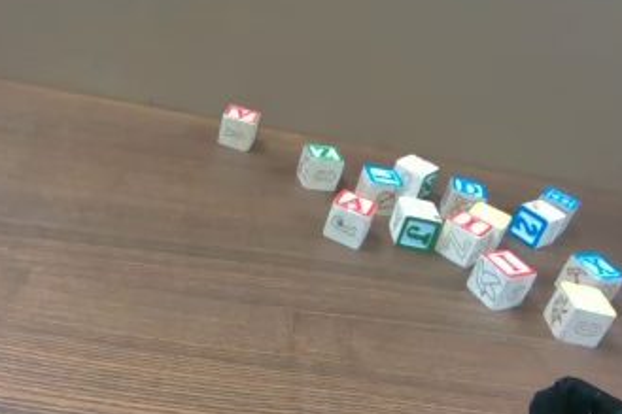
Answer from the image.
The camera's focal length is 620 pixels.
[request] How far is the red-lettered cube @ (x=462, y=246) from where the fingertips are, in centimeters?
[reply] 40.8 centimeters
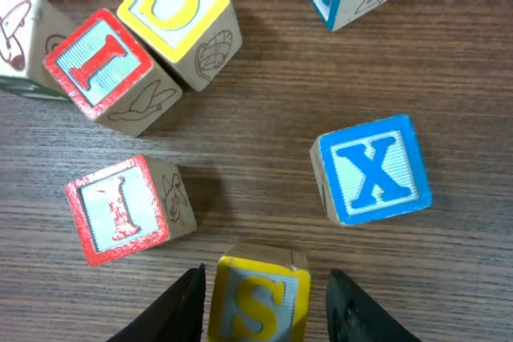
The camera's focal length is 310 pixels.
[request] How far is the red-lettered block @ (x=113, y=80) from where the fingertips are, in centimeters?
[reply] 8.3 centimeters
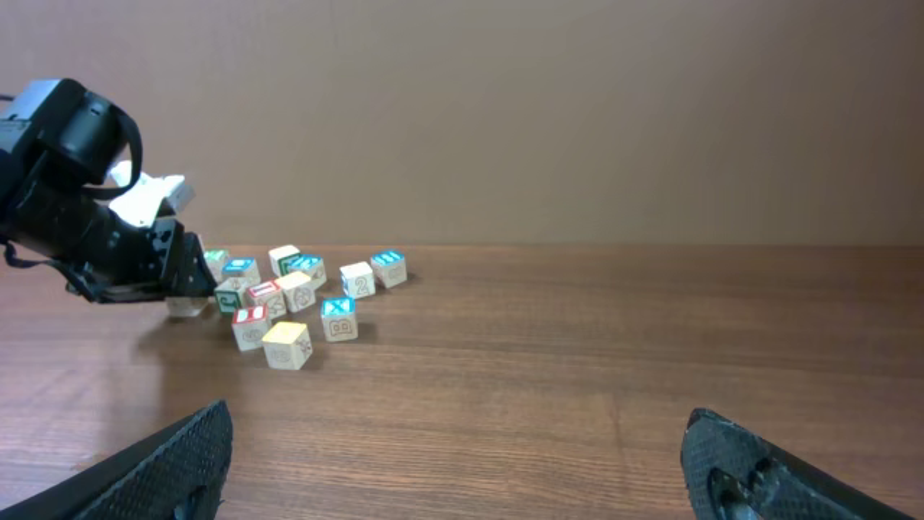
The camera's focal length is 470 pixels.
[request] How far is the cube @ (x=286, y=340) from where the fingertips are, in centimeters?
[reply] 34.1 centimeters
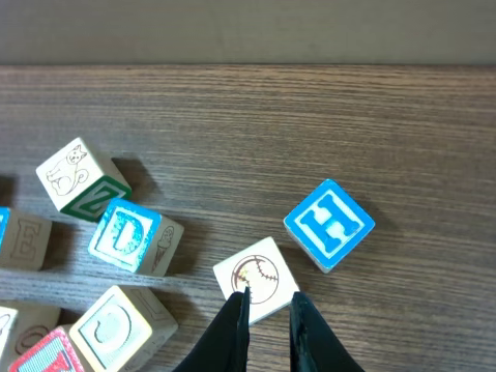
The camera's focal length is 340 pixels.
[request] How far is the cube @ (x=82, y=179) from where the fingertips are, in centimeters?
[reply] 12.8 centimeters
